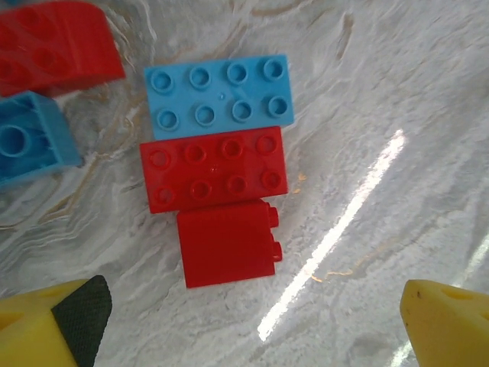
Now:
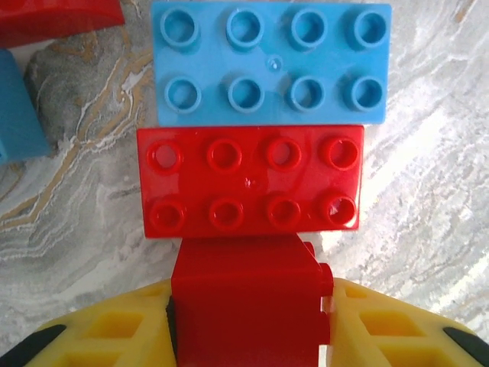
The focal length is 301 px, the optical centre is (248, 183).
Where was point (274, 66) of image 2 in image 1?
[221, 96]
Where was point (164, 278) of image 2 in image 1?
[162, 246]
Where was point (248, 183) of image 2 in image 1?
[212, 169]
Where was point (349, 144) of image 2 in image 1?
[272, 138]
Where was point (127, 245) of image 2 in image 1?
[134, 225]
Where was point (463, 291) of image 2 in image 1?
[377, 239]
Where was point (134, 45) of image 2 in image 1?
[132, 90]
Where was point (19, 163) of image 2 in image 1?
[58, 173]
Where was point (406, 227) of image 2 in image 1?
[329, 195]
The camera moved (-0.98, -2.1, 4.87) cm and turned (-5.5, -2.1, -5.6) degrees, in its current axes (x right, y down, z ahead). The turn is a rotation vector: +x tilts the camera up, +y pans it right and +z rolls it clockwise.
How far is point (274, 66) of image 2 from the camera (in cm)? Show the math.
In image 1: (221, 96)
Lens distortion: small
Corrected for the turn = (221, 96) rotated by (5.5, 2.1, 5.6) degrees = (242, 62)
Parallax in x = 242 - 274 = -32 px
Pixels from centre = 242 - 248 = -6 px
Depth = (focal length * move right - pixels from centre * move ahead) / parallax = (301 * (-0.98) - (-6) * 4.87) / (-32) = (-294.98 - (-29.22)) / (-32) = -265.76 / (-32) = 8.3 cm
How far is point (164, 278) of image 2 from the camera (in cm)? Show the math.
In image 1: (162, 246)
Lens distortion: small
Corrected for the turn = (162, 246) rotated by (5.5, 2.1, 5.6) degrees = (171, 208)
Parallax in y = 208 - 278 = -70 px
Pixels from centre = 208 - 183 = 25 px
Depth = (focal length * move down - pixels from centre * move ahead) / parallax = (301 * (-2.1) - 25 * 4.87) / (-70) = (-632.1 - 121.75) / (-70) = -753.85 / (-70) = 10.8 cm
